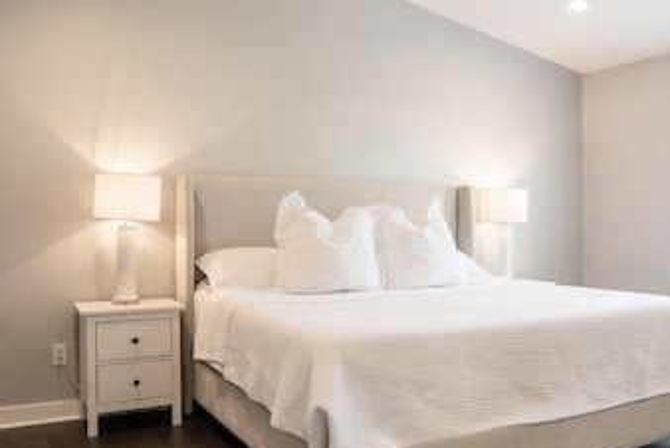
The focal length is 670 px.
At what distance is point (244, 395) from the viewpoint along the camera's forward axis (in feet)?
10.1

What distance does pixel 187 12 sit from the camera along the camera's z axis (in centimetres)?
415

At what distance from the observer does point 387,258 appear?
154 inches

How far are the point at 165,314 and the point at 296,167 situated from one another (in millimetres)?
1314

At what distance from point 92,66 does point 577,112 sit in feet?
12.7

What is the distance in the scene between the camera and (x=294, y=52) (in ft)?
14.6

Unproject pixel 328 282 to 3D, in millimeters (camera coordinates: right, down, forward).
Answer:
(-27, 310, 3575)

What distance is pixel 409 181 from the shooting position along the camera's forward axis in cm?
476

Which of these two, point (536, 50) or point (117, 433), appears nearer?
point (117, 433)

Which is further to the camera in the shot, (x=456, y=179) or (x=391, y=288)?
(x=456, y=179)

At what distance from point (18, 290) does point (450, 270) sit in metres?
2.41

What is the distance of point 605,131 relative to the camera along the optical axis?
213 inches

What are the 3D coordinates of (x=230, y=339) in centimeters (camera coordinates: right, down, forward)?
(-47, 53, 314)

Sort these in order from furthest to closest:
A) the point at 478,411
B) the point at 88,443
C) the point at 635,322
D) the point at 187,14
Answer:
the point at 187,14 → the point at 88,443 → the point at 635,322 → the point at 478,411

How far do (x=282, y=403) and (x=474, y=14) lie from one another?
11.5 feet

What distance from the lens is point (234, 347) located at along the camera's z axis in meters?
3.07

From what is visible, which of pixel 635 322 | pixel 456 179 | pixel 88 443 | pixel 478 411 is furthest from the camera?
pixel 456 179

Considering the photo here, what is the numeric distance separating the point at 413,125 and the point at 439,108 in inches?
11.0

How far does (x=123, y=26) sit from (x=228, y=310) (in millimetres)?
1865

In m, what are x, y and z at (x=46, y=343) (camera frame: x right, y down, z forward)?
(-1.58, 0.66, 3.87)

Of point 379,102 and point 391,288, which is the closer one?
point 391,288

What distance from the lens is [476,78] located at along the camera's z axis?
16.8 ft

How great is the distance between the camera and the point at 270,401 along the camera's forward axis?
8.45 feet
